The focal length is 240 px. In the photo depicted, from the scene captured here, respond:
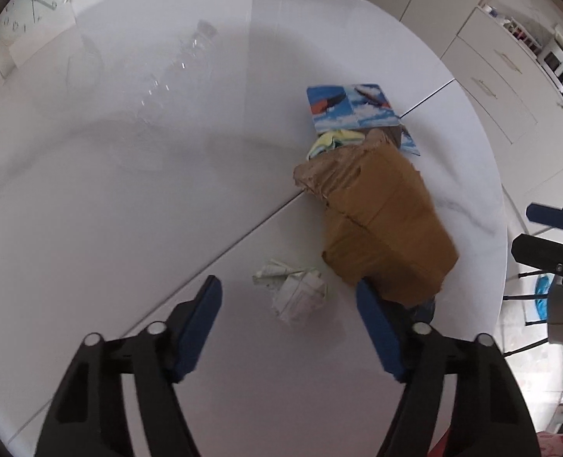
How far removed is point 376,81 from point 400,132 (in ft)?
0.37

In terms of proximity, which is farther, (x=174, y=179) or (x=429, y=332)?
(x=174, y=179)

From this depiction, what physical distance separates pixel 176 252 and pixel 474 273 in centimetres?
23.4

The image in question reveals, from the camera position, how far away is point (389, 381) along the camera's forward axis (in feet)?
0.40

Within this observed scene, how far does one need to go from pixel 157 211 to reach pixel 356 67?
0.804 feet

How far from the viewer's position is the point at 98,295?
113 millimetres

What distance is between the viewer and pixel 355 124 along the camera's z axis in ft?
0.48

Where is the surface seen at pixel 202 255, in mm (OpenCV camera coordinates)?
(-45, 16, 131)

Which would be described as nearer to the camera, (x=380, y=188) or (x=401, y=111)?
(x=380, y=188)

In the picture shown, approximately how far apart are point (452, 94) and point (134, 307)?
0.44m

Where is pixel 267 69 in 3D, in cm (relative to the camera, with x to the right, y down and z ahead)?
(-1.4, -14.8, 18.7)

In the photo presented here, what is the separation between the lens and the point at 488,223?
6.98 inches

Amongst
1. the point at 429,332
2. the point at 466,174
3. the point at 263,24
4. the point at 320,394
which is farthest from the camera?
the point at 263,24

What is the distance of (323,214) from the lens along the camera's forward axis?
0.491 ft

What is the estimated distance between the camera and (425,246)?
96 mm

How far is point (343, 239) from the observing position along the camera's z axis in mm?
101

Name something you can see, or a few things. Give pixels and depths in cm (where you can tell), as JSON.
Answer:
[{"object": "clear plastic bottle", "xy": [168, 76]}, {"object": "blue printed carton", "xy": [350, 105], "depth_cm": 15.1}, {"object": "round white table", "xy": [98, 223], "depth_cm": 12.6}, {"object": "crumpled white paper ball", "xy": [292, 288], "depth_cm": 12.8}, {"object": "brown cardboard box", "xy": [385, 226], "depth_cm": 9.2}]

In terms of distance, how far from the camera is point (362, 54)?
8.90 inches
